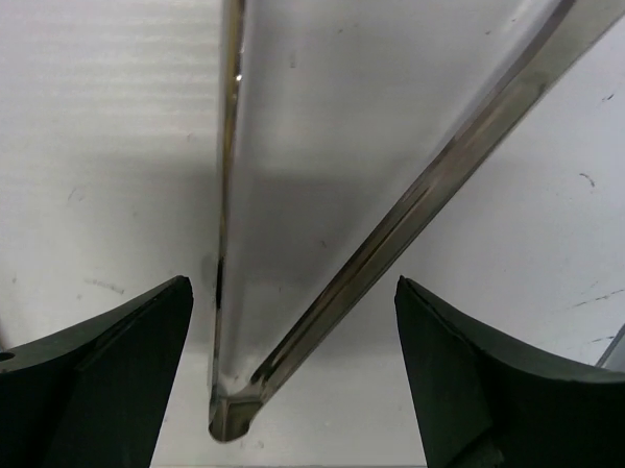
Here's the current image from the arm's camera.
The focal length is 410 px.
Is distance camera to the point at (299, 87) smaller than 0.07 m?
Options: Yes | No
No
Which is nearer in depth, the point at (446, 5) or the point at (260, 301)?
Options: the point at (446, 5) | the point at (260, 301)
the point at (446, 5)
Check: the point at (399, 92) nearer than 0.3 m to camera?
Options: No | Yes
Yes
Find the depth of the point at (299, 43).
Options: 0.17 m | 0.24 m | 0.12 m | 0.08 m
0.12 m
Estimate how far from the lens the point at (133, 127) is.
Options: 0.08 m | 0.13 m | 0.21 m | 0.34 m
0.13 m
